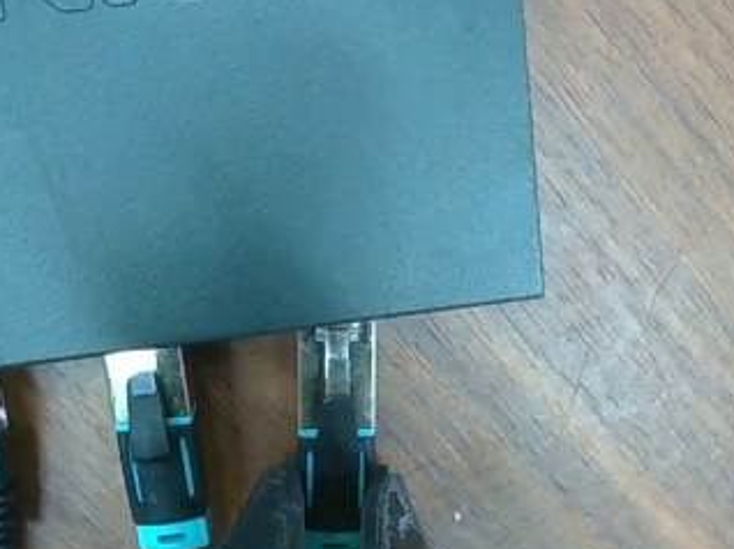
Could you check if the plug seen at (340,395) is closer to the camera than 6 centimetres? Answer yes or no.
No.
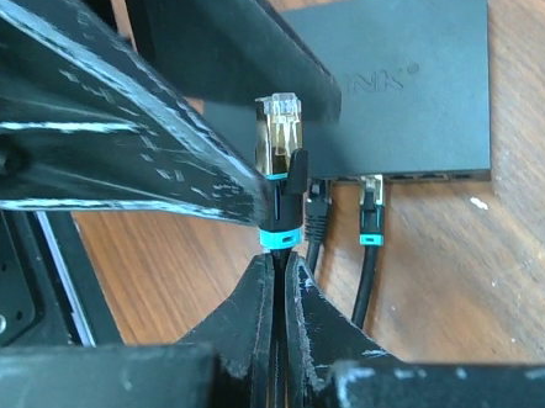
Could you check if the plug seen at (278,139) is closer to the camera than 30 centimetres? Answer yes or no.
Yes.
